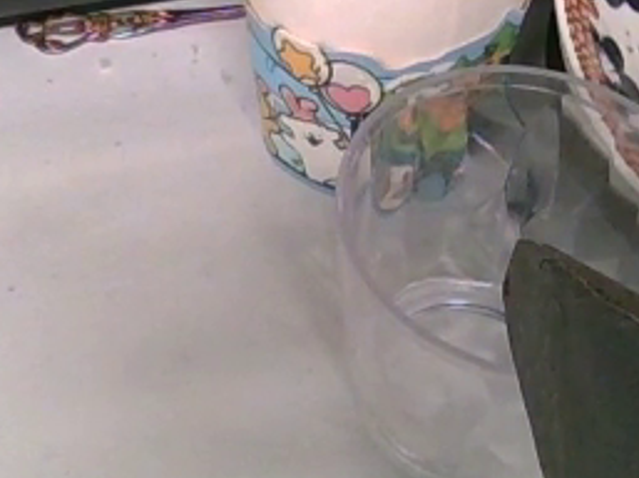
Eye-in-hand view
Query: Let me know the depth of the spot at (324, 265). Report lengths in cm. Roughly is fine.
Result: Approx. 28 centimeters.
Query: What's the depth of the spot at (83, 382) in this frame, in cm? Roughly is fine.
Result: Approx. 25 centimeters.
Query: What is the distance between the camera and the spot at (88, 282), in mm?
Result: Approx. 268 millimeters.
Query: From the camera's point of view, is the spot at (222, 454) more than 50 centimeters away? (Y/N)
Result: N.
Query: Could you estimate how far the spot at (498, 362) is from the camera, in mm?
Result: Approx. 173 millimeters.
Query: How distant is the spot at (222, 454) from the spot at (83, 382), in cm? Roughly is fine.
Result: Approx. 4 centimeters.
